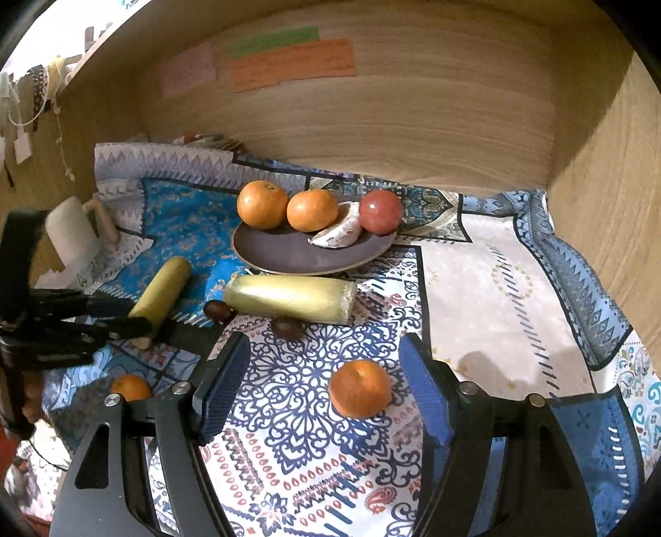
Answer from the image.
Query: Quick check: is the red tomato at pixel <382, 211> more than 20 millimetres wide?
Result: Yep.
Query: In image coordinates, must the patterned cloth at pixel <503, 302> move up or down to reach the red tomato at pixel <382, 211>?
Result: Up.
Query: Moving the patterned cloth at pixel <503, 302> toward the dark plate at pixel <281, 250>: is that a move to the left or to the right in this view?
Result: Left.
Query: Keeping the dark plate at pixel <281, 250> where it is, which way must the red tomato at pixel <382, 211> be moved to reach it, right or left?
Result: Left.
